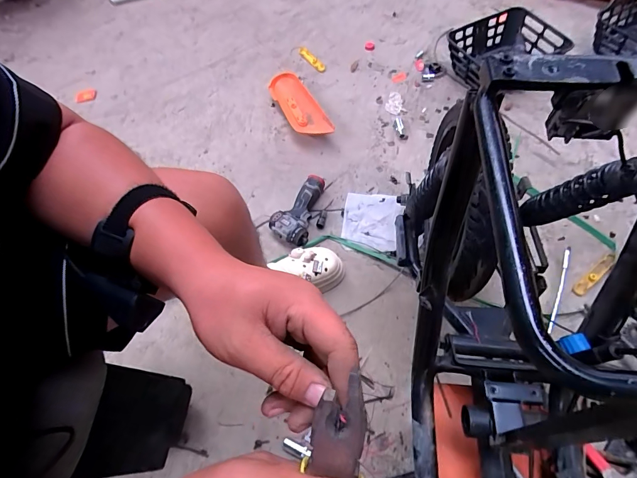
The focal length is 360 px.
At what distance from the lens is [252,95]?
127.3 centimetres

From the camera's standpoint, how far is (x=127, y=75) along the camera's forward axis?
139.3 centimetres

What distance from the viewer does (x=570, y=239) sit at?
95.7cm

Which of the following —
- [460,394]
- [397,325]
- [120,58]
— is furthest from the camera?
[120,58]

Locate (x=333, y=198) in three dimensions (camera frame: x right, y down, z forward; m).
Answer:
(0.045, -0.119, 1.051)

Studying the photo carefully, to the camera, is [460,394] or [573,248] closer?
[460,394]

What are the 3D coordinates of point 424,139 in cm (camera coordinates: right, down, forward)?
(33.9, -31.5, 113.6)

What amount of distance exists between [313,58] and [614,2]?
3.795 ft

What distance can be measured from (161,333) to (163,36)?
1.229m

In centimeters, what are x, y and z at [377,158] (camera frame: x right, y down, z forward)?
(18.5, -25.2, 111.3)

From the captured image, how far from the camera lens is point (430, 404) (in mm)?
509

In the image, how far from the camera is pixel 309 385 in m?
0.208

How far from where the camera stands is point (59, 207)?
1.006 ft

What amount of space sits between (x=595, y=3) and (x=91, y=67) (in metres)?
2.050

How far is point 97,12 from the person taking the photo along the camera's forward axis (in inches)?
62.09

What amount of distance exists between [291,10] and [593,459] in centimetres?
169.3

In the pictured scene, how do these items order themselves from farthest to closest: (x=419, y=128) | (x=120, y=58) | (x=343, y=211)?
1. (x=120, y=58)
2. (x=419, y=128)
3. (x=343, y=211)

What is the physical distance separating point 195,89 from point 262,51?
308mm

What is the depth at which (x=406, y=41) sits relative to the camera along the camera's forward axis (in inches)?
55.00

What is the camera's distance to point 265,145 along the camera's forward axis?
3.865 feet

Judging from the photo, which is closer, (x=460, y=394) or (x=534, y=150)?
(x=460, y=394)

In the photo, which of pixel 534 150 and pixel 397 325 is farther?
pixel 534 150

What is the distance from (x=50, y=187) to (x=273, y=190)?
0.809 metres
